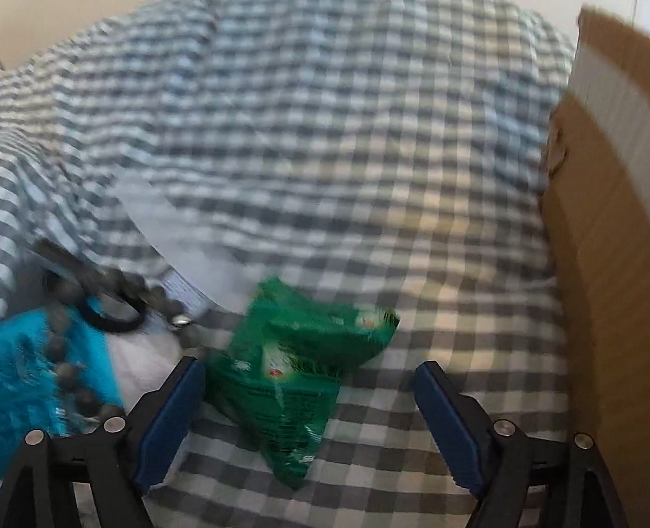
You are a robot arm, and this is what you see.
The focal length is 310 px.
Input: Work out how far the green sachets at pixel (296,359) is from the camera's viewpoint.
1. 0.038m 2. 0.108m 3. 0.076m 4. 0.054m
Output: 2. 0.108m
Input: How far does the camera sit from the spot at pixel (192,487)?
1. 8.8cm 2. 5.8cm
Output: 1. 8.8cm
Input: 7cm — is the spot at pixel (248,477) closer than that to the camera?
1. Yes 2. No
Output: 2. No
